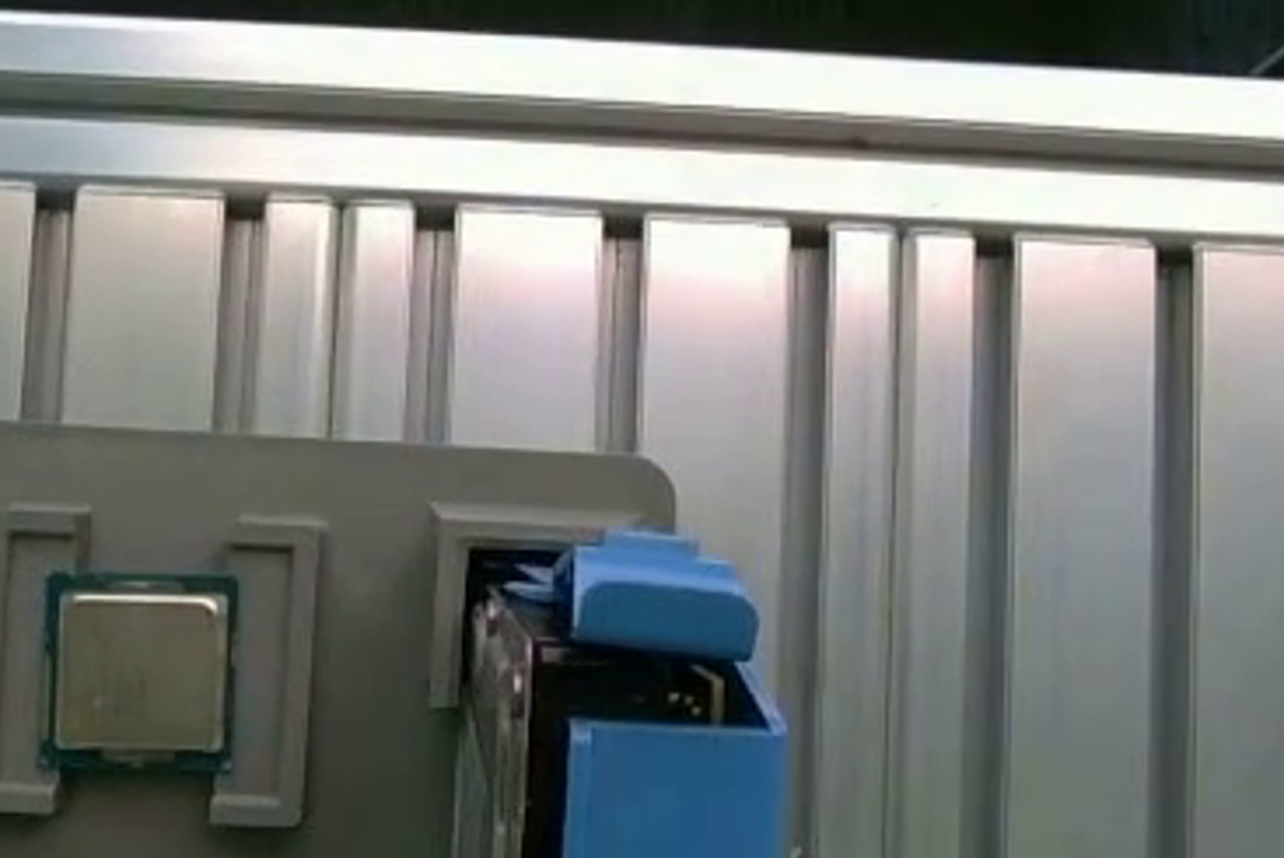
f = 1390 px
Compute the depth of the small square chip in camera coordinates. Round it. 0.26 meters
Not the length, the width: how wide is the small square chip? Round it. 0.03 meters
